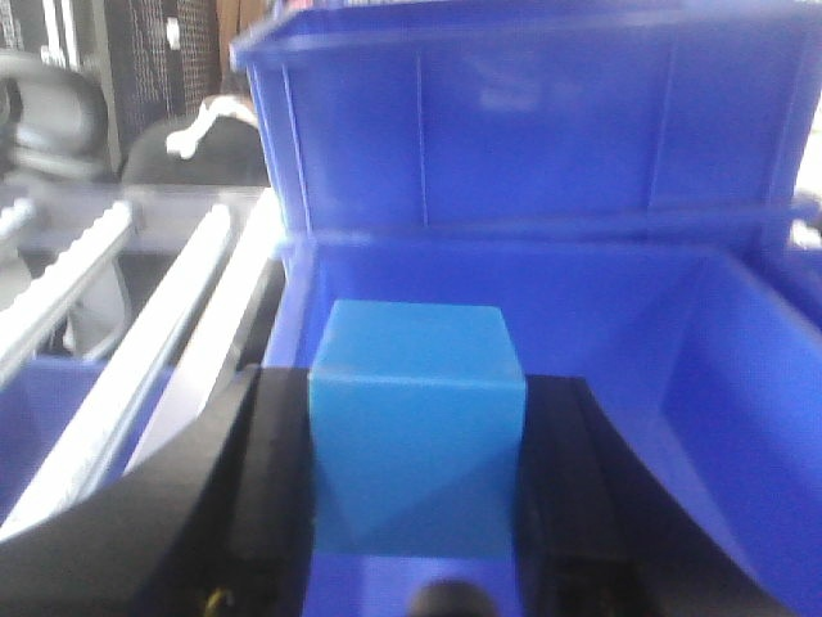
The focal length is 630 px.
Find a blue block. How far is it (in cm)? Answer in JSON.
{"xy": [418, 384], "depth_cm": 10.2}
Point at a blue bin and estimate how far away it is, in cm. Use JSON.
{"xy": [41, 399], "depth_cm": 89.4}
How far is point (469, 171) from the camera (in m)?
0.51
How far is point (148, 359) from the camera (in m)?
0.66
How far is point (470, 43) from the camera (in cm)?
46.1
